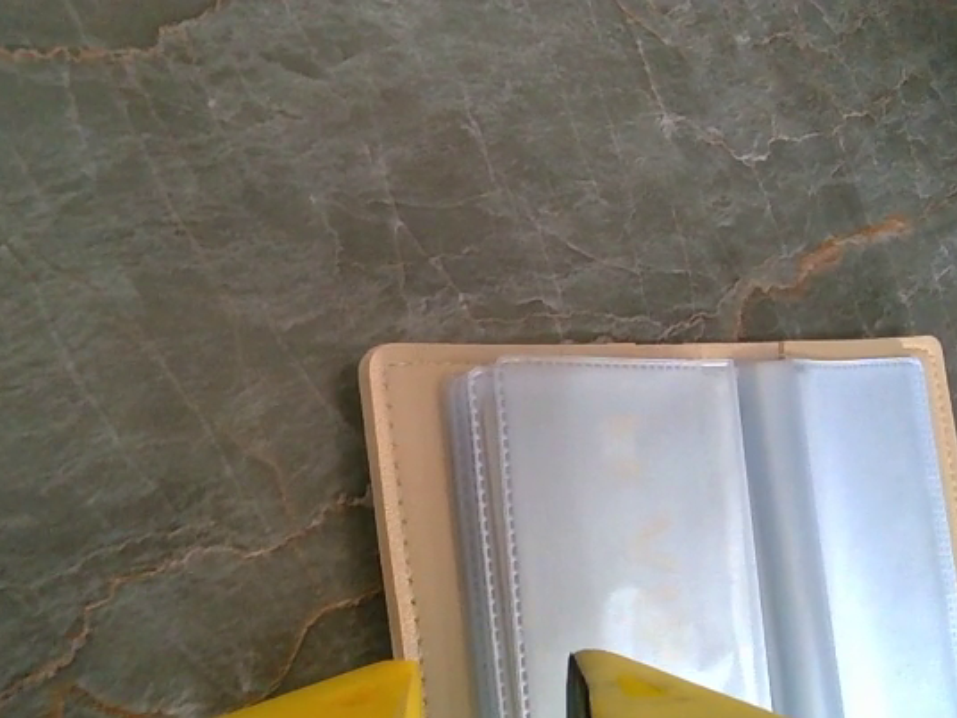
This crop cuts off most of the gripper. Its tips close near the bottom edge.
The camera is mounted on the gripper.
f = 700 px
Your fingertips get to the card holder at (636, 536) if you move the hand 2.5 cm to the right, 0.2 cm up and 3.4 cm forward.
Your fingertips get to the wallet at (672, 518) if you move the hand 3.2 cm to the right, 0.2 cm up and 3.9 cm forward.
